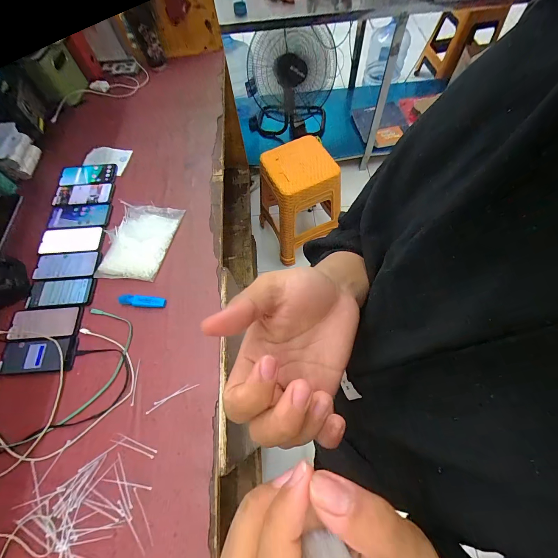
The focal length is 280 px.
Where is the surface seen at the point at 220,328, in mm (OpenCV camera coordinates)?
(-32, 27, 150)

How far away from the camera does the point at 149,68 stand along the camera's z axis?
1148mm

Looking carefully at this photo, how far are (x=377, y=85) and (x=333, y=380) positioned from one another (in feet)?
8.529

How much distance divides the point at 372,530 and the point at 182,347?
1.922ft

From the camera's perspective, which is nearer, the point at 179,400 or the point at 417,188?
the point at 417,188

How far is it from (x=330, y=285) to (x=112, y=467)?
0.596 m

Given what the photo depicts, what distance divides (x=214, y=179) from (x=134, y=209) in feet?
0.807

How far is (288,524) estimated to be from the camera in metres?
0.106

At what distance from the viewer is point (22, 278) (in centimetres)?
70.8

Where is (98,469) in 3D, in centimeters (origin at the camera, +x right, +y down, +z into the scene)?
(-34.5, 36.4, 53.3)

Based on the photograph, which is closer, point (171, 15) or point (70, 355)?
point (70, 355)

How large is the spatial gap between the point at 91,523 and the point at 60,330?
1.276 ft

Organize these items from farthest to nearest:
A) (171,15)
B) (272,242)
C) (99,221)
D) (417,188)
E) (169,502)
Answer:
1. (272,242)
2. (171,15)
3. (99,221)
4. (169,502)
5. (417,188)

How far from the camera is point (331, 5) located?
150.5 centimetres

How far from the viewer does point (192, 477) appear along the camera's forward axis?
1.720 feet

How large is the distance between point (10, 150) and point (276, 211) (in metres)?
1.128

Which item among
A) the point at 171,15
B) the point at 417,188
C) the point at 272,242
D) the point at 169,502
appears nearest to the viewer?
the point at 417,188

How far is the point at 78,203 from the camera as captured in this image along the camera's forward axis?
0.822m

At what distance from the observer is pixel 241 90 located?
5.465ft

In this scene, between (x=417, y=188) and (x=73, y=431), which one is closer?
(x=417, y=188)

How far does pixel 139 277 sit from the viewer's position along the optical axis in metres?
0.695

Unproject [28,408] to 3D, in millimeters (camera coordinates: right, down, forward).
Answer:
(-527, 271, 586)

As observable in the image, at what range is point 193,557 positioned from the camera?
0.480m
